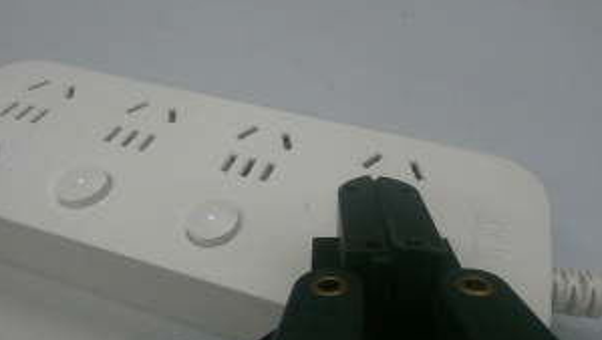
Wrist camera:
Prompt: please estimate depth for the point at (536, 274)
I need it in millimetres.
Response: 106 mm

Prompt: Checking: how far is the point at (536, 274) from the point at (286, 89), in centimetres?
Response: 14.6 cm

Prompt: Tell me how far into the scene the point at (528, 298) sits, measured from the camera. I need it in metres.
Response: 0.101 m

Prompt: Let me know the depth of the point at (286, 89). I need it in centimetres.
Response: 21.9 cm

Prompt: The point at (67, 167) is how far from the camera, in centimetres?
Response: 13.8 cm

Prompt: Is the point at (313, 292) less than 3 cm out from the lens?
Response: no

